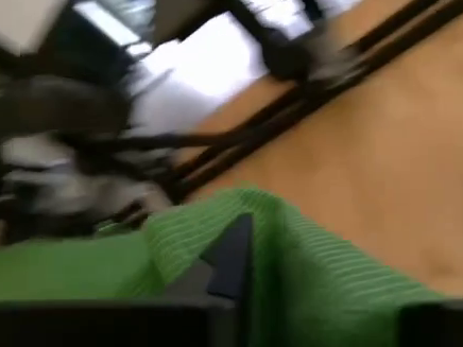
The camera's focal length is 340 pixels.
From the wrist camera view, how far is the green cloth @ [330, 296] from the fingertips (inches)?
1.7 inches.
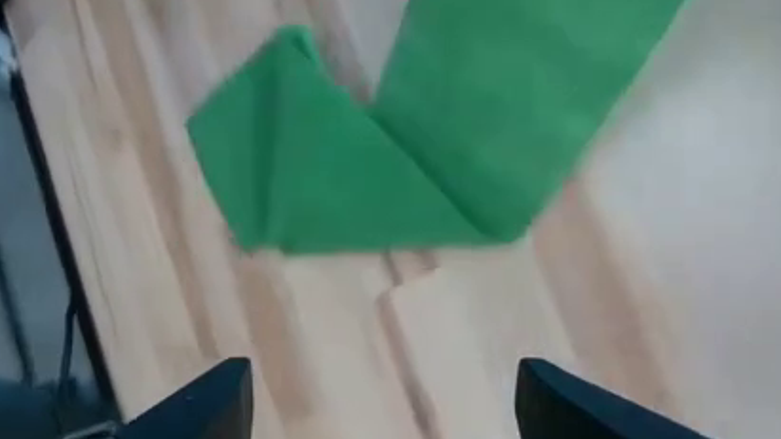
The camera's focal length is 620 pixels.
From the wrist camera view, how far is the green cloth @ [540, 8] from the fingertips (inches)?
8.5 inches.
